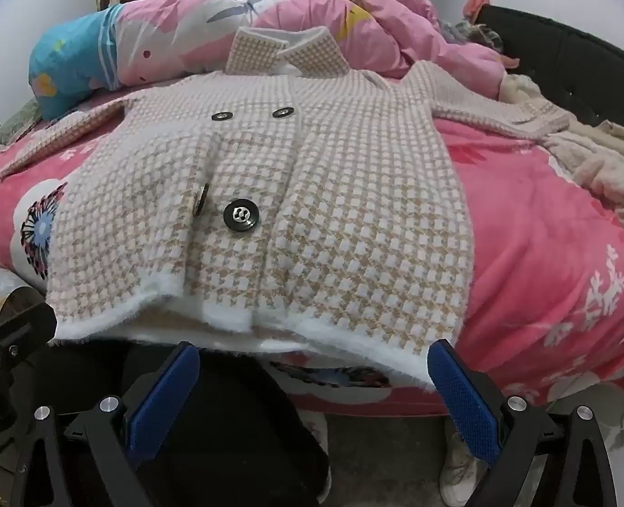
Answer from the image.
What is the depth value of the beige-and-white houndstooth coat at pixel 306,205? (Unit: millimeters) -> 210
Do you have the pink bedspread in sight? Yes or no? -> Yes.
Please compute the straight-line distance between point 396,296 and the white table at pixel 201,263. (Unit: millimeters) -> No white table visible.
